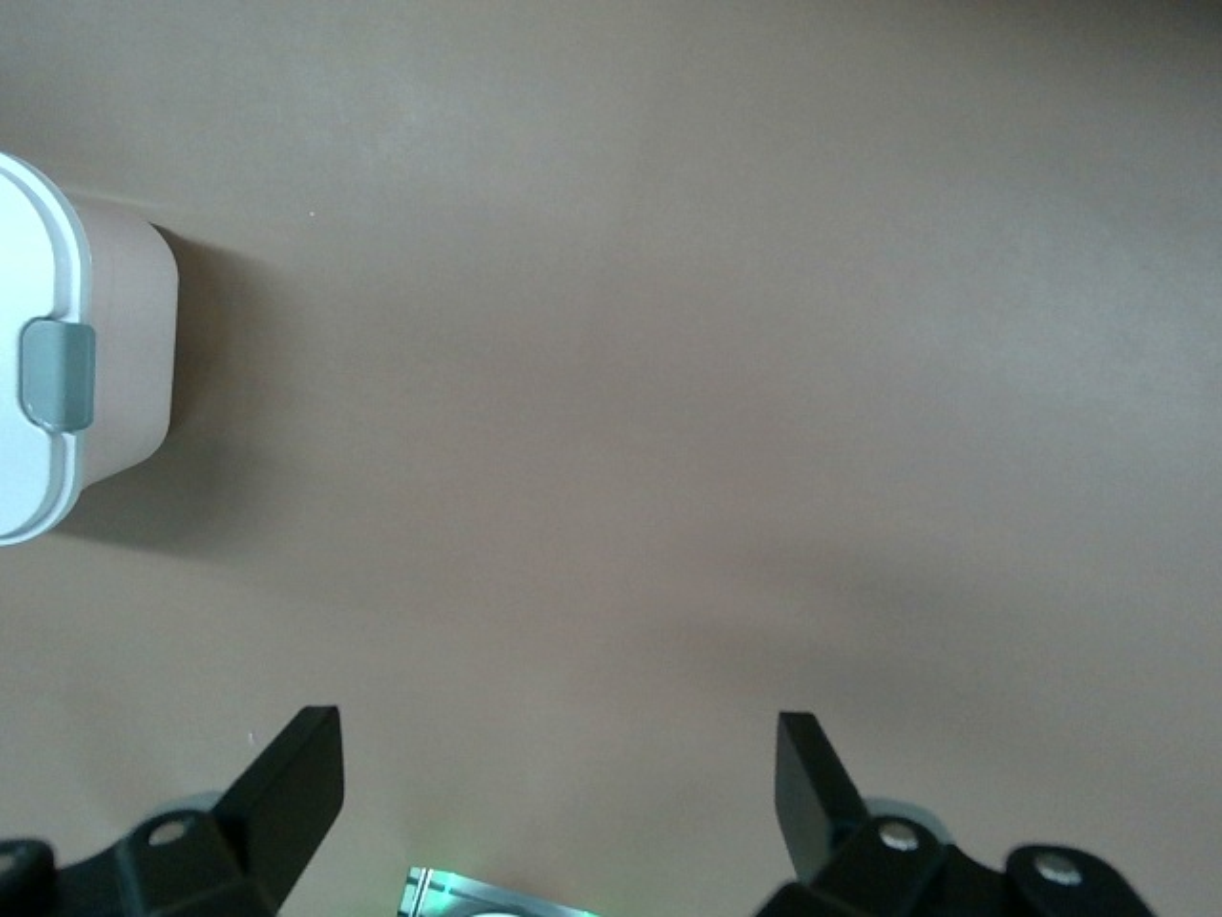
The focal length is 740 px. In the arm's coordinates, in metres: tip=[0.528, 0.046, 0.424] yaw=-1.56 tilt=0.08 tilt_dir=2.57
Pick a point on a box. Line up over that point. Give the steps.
Box: at (41, 363)
Going straight down, the gripper lands at: (619, 439)
Gap right in the image: about -0.332 m
Gap up in the image: about 0.071 m
Image right, in the arm's axes = (cos(yaw), sin(yaw)) = (cos(-1.56), sin(-1.56)) = (0.011, -1.000)
Image up, in the arm's axes = (-sin(yaw), cos(yaw)) = (1.000, 0.011)
Move = gap right * image right + gap up * image up = -0.332 * (0.011, -1.000) + 0.071 * (1.000, 0.011) = (0.067, 0.333) m
Target = tip + move = (0.528, 0.046) + (0.067, 0.333) = (0.595, 0.379) m
Distance to move = sqrt(0.067^2 + 0.333^2) = 0.340 m
Lined up before the move (within 0.02 m)? 0.340 >= 0.02, so no
